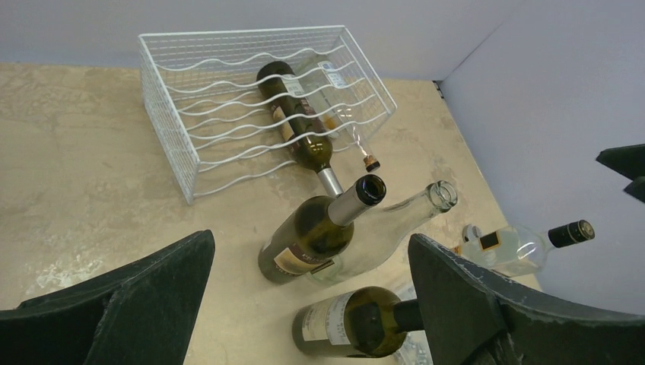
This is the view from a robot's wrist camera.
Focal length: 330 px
nearer to lens (the spot at [592, 269] / the spot at [237, 317]) = the spot at [237, 317]
nearer to lens (the spot at [230, 231] / the spot at [507, 50]) = the spot at [230, 231]
nearer to lens (the spot at [122, 155] / the spot at [245, 96]) = the spot at [122, 155]
the spot at [227, 323] distance from viewpoint = 46.2 cm
3D distance between the spot at [507, 50] and the spot at [227, 323] = 88.1 cm
